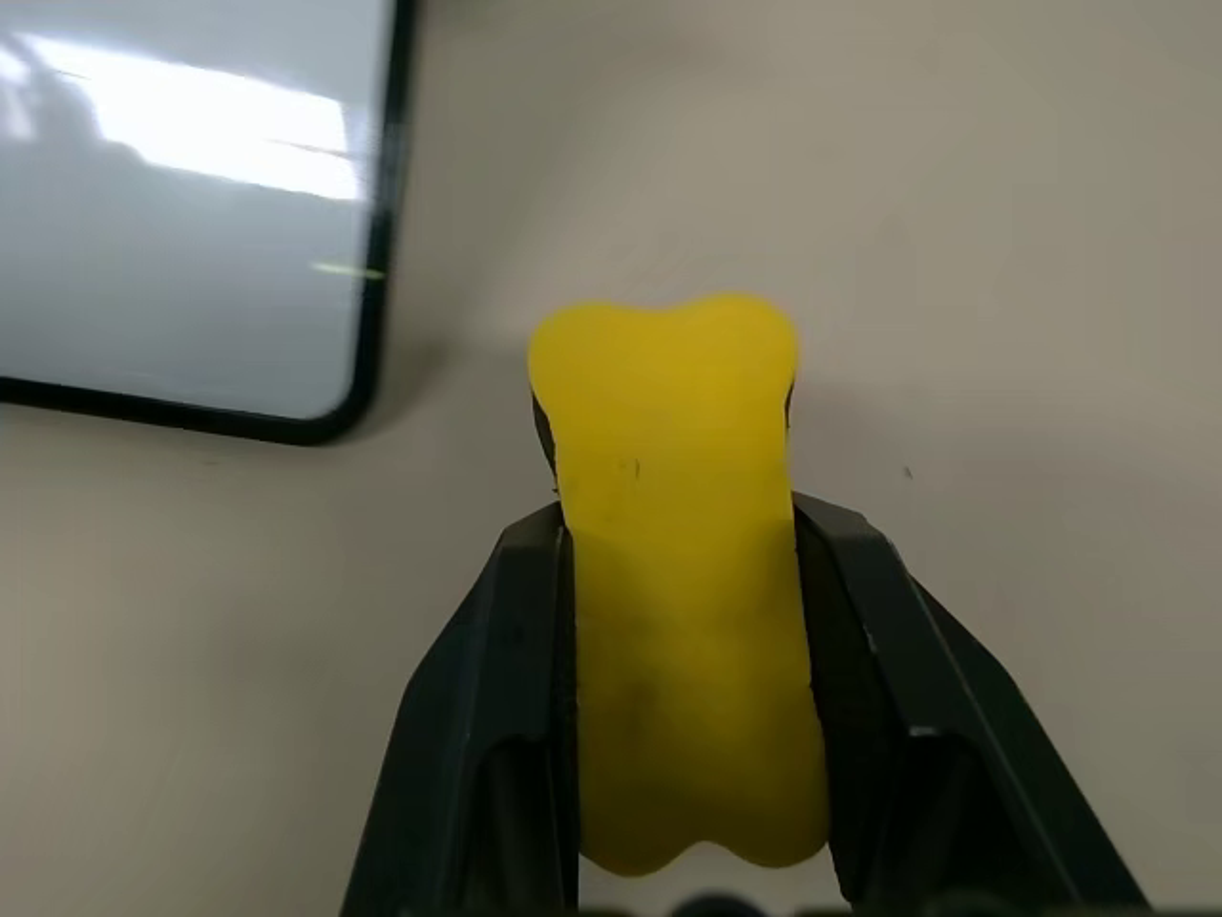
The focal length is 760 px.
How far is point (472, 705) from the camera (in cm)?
6.4
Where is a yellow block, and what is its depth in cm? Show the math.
Location: (663, 402)
Edge pixels: (659, 312), (695, 840)
Apparent span = sqrt((695 - 659)**2 + (840 - 312)**2) = 529 px
Physical span ~ 6.0 cm
Distance from the camera = focal length * physical span / apparent span = 760 * 6.0 / 529 = 8.6 cm
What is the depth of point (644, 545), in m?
0.084
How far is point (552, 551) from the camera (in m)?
0.081
